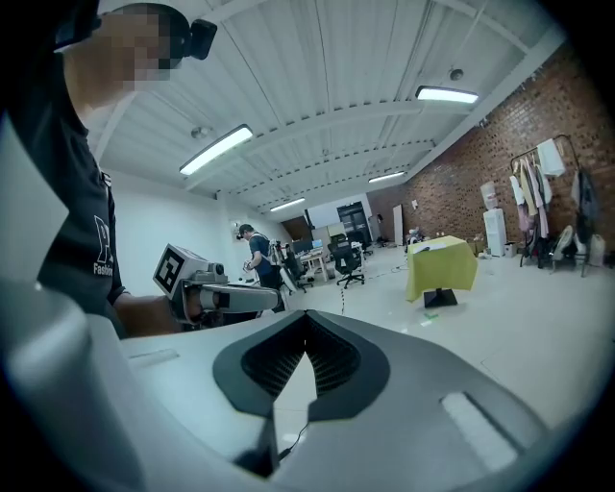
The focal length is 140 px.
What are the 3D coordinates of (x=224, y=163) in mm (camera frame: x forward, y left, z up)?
(2054, 1395, 1291)

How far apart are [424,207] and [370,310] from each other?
14.126ft

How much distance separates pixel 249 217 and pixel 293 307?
2950 mm

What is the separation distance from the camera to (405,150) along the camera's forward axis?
115.14 inches

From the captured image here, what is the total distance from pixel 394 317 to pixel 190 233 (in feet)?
11.627

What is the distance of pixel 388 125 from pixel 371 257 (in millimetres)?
4253

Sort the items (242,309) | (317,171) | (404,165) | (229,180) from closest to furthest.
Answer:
(242,309)
(229,180)
(317,171)
(404,165)

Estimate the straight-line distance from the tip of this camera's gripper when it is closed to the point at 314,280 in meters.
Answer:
4.216

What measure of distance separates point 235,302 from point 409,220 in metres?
6.660

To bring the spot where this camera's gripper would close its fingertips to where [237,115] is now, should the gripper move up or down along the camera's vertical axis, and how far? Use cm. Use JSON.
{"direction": "up", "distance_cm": 168.0}

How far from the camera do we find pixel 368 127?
2.171 m

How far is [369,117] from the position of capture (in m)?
1.693

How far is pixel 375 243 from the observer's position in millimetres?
6031

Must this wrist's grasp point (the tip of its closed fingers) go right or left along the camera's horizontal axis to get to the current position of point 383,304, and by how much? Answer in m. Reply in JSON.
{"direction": "right", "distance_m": 1.106}

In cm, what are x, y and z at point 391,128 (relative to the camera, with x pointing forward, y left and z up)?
(222.4, -166.1, 225.7)

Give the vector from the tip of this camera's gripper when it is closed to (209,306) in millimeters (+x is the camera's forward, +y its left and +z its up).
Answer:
(60, 127, -35)

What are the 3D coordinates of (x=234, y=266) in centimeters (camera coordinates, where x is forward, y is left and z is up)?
(305.3, 165.5, -57.3)

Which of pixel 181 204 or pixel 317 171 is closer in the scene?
pixel 181 204

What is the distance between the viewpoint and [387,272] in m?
3.103

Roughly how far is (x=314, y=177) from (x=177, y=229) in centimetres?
356.0

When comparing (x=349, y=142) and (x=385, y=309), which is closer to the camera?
(x=385, y=309)

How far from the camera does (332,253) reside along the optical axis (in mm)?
3059

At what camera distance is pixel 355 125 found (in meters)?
2.100

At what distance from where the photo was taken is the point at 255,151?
78.28 inches

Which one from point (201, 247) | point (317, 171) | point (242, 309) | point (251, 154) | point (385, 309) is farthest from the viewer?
point (317, 171)

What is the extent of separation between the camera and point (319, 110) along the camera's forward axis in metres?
1.681

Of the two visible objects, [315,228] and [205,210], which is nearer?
[205,210]
